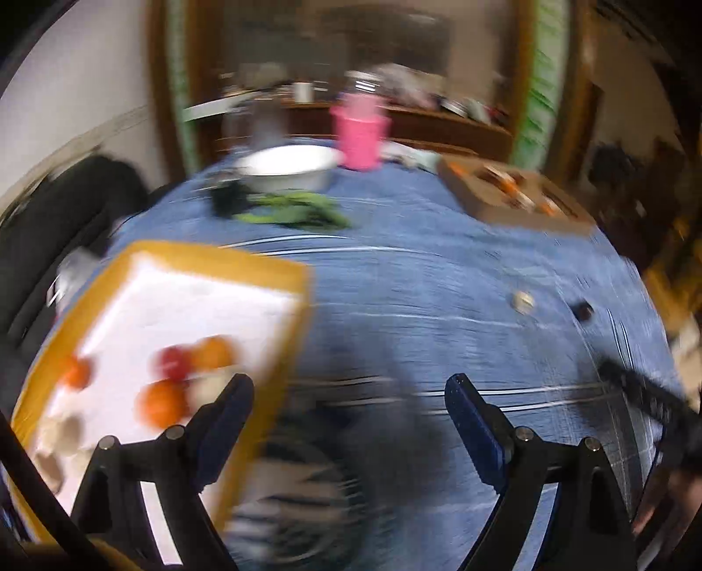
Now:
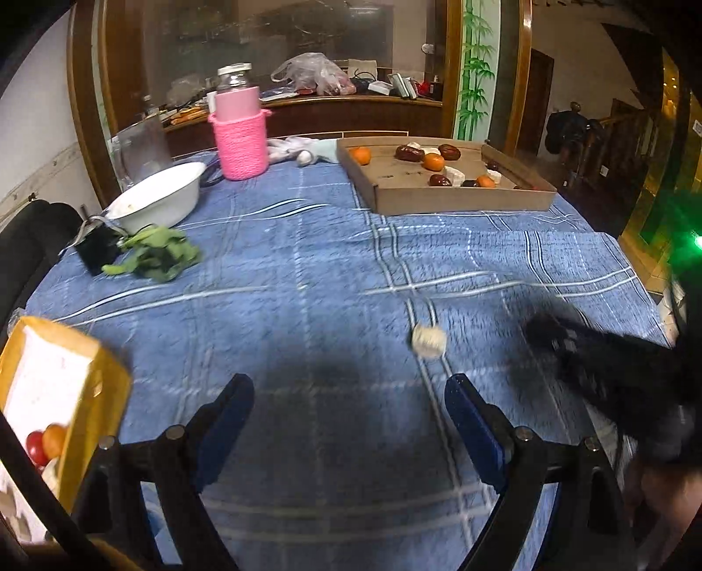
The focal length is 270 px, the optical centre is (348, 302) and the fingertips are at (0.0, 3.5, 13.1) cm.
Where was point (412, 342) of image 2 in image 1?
[514, 303]
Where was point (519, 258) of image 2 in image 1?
[568, 267]
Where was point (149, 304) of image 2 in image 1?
[320, 249]
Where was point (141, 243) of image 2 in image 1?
[297, 202]
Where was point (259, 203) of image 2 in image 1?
[382, 192]
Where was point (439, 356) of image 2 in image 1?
[528, 314]
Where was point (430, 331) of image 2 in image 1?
[523, 298]
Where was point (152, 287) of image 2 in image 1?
[320, 236]
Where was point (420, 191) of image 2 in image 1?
[509, 209]
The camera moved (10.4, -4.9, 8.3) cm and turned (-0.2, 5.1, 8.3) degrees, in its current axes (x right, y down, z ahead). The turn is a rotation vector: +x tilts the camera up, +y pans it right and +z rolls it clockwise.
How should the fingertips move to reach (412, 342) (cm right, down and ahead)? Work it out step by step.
Match in image 1: (514, 303)
Lens distortion: too large to triangulate
Depth by eye ≈ 17.1 cm
Right of the camera = (x - centre x) * depth / focal length = (412 - 348) * 17.1 / 270 = 4.1 cm
Down from the camera = (y - centre y) * depth / focal length = (342 - 302) * 17.1 / 270 = 2.5 cm
From the fingertips = (right, down, depth) - fingertips = (4.1, 2.5, 17.1) - (0.0, 3.5, 13.1) = (4.1, -1.0, 4.0) cm
Between the fingers? no
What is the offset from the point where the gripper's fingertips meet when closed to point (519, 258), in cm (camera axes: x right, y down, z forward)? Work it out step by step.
Match in image 1: (568, 267)
Lens distortion: too large to triangulate
Depth by eye ≈ 23.0 cm
Right of the camera ≈ 17.2 cm
Down from the camera ≈ -4.5 cm
From the fingertips = (right, down, depth) - fingertips = (17.2, -4.5, 23.0) - (0.0, 3.5, 13.1) = (17.2, -8.0, 9.9) cm
Between the fingers? no
